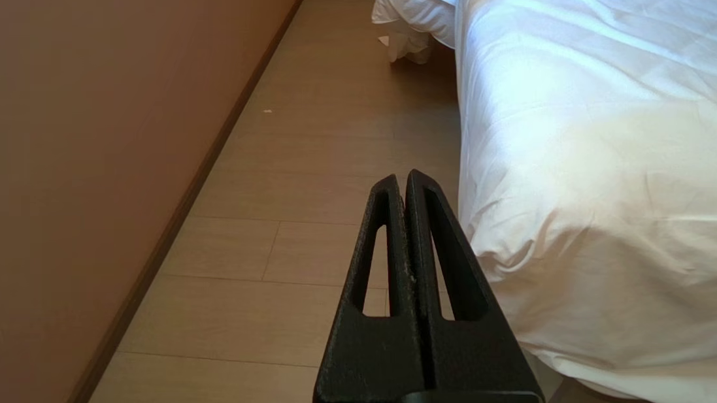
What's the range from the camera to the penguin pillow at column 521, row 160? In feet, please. Penguin pillow not visible
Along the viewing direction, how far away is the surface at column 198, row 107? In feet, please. 4.0 feet
